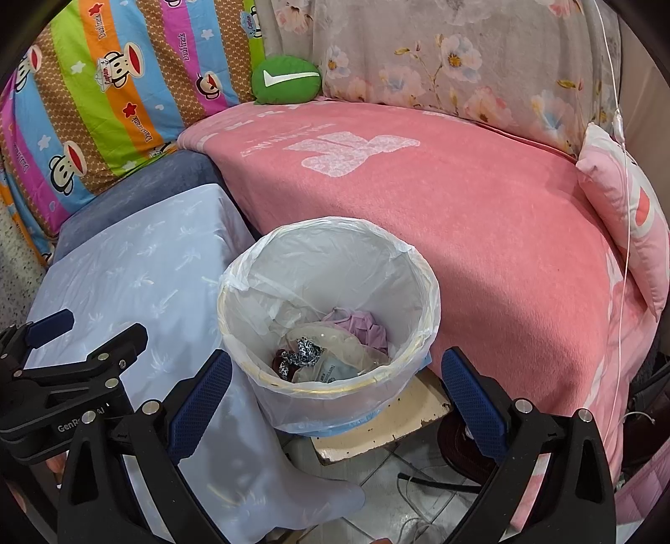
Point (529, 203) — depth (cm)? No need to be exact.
34 centimeters
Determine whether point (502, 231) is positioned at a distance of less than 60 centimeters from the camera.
yes
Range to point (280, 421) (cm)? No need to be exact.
27 centimeters
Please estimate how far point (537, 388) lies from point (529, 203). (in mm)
298 millimeters
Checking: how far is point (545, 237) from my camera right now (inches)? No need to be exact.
11 inches
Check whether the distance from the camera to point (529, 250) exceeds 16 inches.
no
